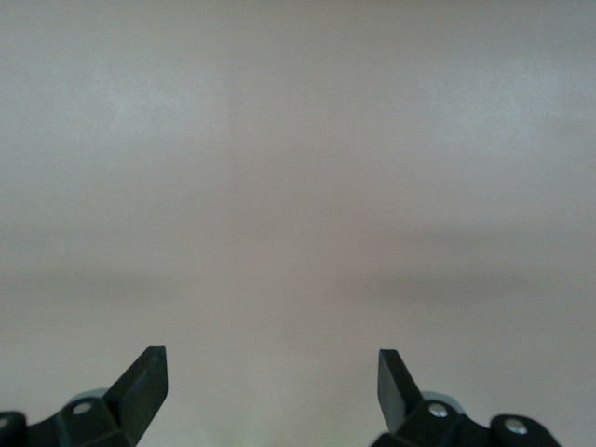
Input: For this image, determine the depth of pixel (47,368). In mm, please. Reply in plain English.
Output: Pixel (47,368) appears at a camera distance of 619 mm.
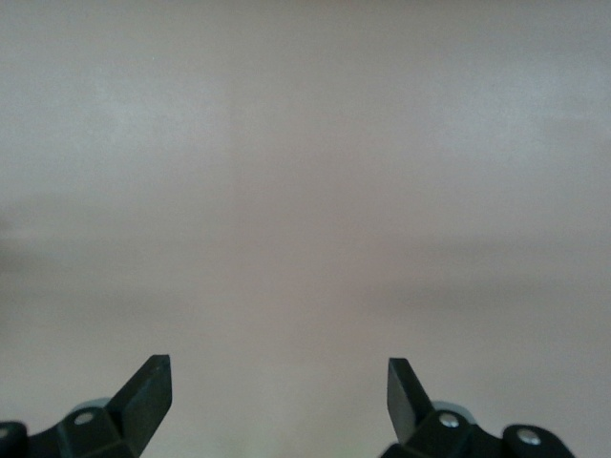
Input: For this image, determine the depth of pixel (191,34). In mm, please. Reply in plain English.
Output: Pixel (191,34) appears at a camera distance of 523 mm.
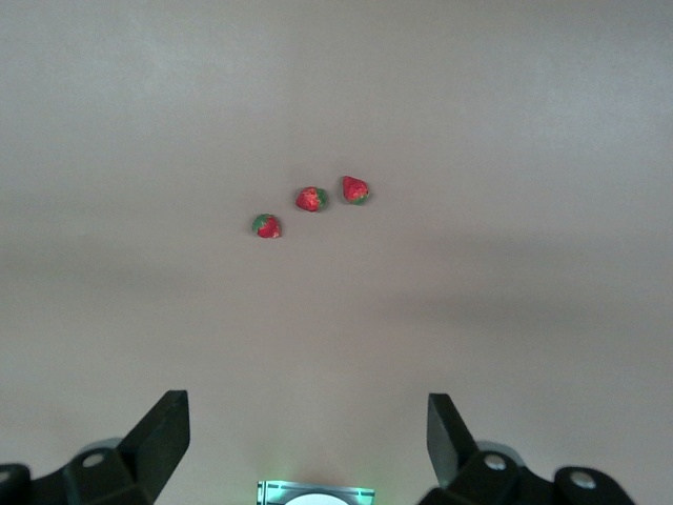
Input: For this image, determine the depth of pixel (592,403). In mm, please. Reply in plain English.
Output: Pixel (592,403) appears at a camera distance of 625 mm.
